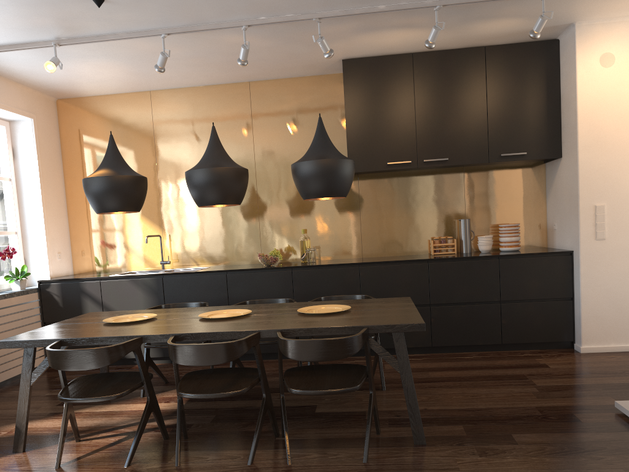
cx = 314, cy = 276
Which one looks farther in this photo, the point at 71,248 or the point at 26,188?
the point at 71,248

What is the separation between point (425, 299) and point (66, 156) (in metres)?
4.14

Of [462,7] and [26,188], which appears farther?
[26,188]

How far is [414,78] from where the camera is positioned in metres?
5.03

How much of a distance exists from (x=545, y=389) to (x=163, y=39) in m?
3.82

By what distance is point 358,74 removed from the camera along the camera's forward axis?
5.08 m

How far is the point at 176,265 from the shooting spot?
19.4 ft

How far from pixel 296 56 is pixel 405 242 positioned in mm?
2108

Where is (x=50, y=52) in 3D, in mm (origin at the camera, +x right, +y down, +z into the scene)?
(-2161, -1832, 4439)

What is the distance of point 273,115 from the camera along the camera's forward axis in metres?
5.66

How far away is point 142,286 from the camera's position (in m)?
5.24

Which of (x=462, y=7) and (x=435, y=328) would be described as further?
(x=435, y=328)

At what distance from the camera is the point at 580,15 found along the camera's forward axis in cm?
435

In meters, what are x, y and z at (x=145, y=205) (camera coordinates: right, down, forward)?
(-1.83, -0.77, 5.89)

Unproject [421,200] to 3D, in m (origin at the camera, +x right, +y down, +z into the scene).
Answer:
(1.10, -0.78, 5.59)

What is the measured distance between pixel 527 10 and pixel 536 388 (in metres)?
2.85

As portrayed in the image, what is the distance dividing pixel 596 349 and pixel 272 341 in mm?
2852

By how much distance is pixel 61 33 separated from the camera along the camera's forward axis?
4.05 meters

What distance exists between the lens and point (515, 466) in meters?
2.67

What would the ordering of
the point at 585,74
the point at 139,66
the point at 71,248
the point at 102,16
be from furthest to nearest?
1. the point at 71,248
2. the point at 139,66
3. the point at 585,74
4. the point at 102,16

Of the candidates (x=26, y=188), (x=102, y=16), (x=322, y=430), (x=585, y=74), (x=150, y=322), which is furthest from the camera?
(x=26, y=188)

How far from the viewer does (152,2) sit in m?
3.62

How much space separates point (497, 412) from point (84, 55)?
4.25 metres
